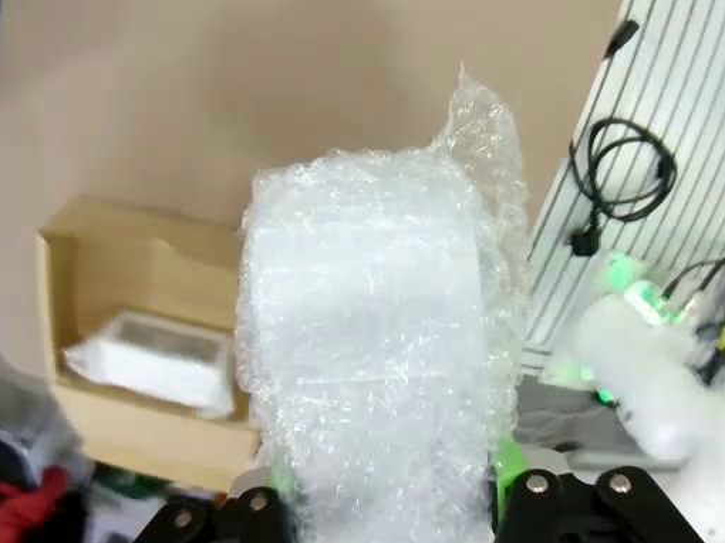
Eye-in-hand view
depth to the spot at <411, 361>	10.0 cm.
nearer item, the spot at <346, 255> vs the spot at <34, 242>	The spot at <346, 255>.
camera-to-spot at <417, 458> distance	10.7 cm.
the spot at <481, 400> distance from viewpoint	10.4 cm.
the spot at <81, 218> depth (from camera)	43.7 cm.
range to the spot at <24, 461>	139.4 cm.
the spot at <81, 218>–the spot at <411, 361> distance	44.0 cm.
